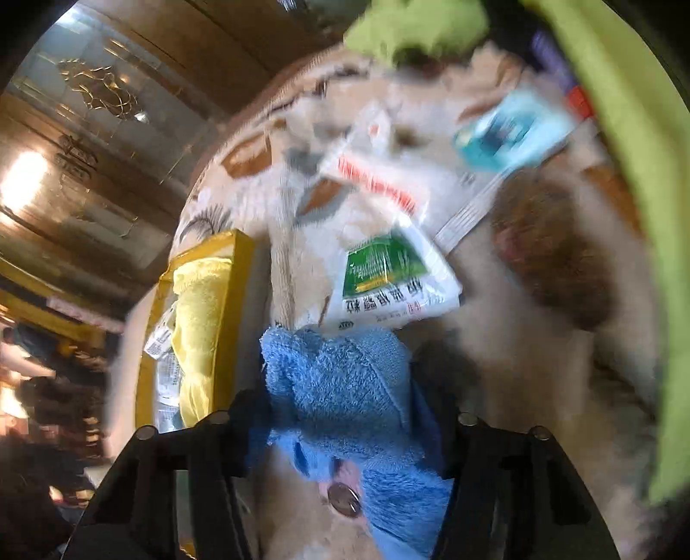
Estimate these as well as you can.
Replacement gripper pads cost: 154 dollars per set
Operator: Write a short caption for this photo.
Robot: A gripper reaches a blue towel on leaf-patterned fabric scattered with packets and cloths.
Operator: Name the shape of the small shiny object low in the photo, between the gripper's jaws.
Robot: round
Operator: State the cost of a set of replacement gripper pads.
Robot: A set of replacement gripper pads costs 154 dollars.
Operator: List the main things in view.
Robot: blue towel, yellow cloth, box, packets, green cloth, fuzzy brown object, patterned fabric
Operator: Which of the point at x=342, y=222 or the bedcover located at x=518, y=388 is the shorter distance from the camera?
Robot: The bedcover located at x=518, y=388.
